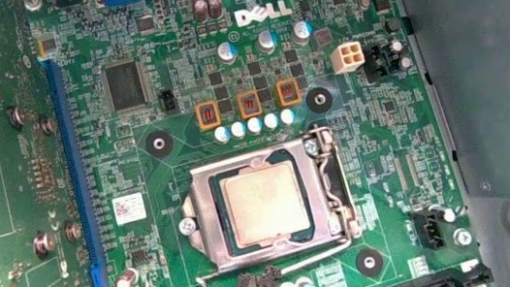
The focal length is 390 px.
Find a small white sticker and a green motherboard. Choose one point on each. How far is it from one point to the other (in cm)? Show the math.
Small white sticker: pixel (128, 206), depth ≈ 16.7 cm
Green motherboard: pixel (139, 65), depth ≈ 17.3 cm
Difference in the image plane ≈ 6.2 cm
Depth difference = 17.3 - 16.7 = 0.6 cm
Distance = √(difference in the image plane² + depth difference²) = √(6.2² + 0.6²) = 6.2 cm
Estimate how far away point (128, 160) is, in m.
0.169
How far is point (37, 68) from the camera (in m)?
0.153
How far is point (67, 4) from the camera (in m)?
0.175
